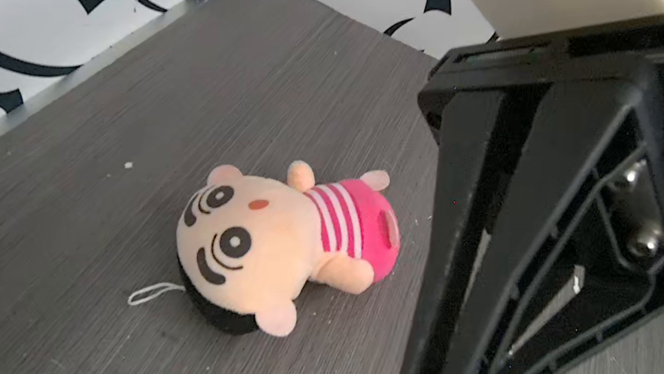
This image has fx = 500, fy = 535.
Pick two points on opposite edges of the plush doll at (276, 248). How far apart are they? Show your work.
Actual span: about 17.6 cm
Opposite edges: (178, 254), (399, 242)
Span in pixels = sqrt((399 - 178)^2 + (254 - 242)^2) = 221 px
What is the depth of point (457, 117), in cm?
14.2
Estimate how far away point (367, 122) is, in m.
0.613
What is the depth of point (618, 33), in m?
0.126
